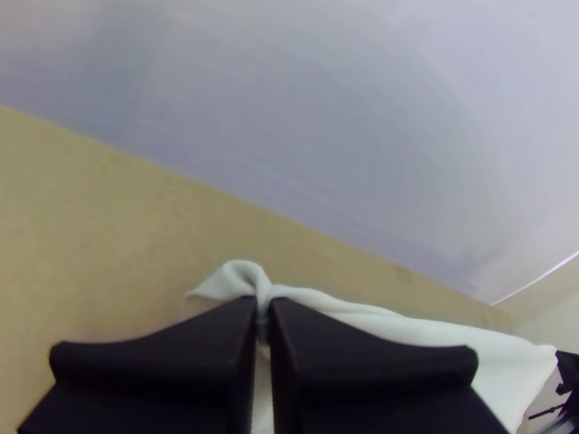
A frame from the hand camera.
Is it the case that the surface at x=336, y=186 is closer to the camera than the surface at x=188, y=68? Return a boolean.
false
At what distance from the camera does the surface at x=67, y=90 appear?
0.260 meters
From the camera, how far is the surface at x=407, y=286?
0.344 meters
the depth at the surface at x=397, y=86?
0.302 meters
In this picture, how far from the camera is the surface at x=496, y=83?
0.287 meters
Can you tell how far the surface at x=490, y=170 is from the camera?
0.406 meters
